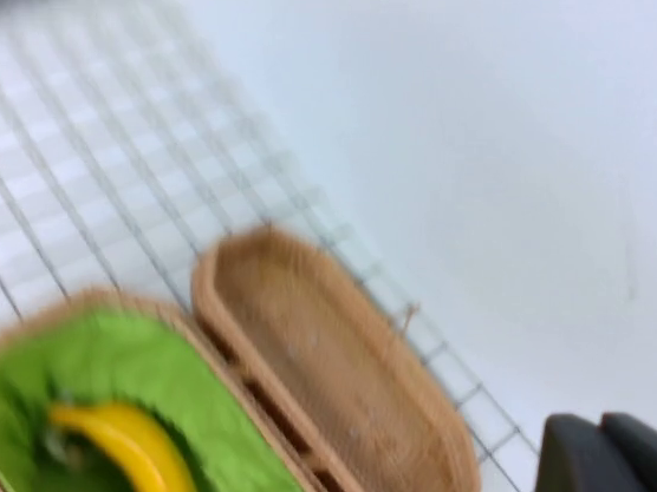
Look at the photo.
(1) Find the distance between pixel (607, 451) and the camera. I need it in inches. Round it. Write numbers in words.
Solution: four inches
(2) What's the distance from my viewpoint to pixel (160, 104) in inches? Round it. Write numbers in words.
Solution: thirty-two inches
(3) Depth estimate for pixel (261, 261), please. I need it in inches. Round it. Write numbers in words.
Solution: twenty-seven inches
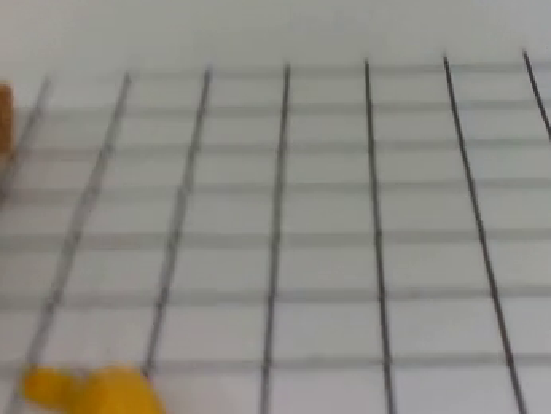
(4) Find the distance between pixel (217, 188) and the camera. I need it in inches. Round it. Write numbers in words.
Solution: twenty-three inches
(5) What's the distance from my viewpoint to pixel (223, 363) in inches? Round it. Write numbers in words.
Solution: eighteen inches
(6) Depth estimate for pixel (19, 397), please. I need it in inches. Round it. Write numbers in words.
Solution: eighteen inches
